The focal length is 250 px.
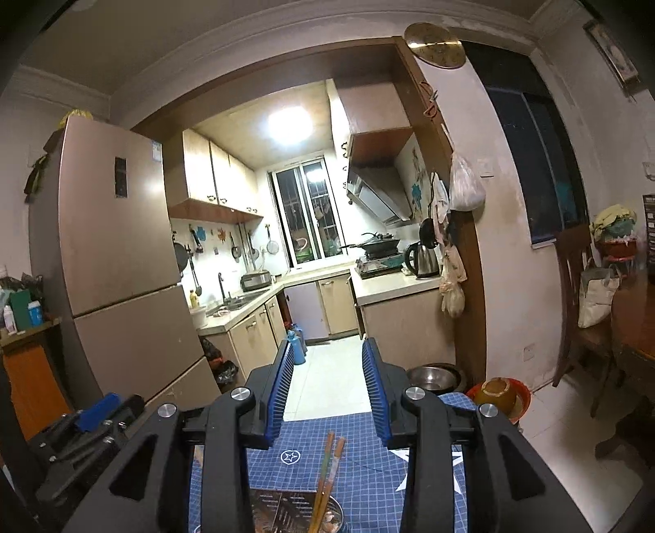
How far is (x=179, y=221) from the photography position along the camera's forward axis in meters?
1.922

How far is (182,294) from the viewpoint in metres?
0.973

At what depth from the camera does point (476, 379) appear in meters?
1.123

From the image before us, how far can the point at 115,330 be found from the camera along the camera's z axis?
57.9cm

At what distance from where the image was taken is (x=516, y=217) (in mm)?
932

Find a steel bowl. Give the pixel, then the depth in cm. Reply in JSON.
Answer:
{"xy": [434, 375], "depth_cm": 123.6}

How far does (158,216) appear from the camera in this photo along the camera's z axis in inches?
34.48

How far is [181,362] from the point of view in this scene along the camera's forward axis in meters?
0.858

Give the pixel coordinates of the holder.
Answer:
[287, 513]

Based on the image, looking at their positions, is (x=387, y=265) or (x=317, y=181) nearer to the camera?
(x=387, y=265)

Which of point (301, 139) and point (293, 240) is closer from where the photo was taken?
point (301, 139)

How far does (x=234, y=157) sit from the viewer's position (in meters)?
2.447

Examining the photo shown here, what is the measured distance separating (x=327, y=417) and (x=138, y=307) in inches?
28.51

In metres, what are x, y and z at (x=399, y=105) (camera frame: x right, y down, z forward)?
(0.416, -0.989, 1.150)

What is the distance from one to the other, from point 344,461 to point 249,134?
100.17 inches

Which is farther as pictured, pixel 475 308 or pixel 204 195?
pixel 204 195

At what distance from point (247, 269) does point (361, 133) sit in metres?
2.359

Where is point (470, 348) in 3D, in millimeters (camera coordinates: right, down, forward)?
(761, 365, 1138)

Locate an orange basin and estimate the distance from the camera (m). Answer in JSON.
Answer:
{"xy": [525, 397], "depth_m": 0.808}

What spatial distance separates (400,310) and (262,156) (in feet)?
8.002
